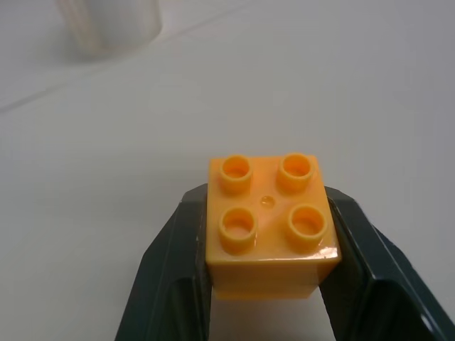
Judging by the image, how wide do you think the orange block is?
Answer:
0.032 meters
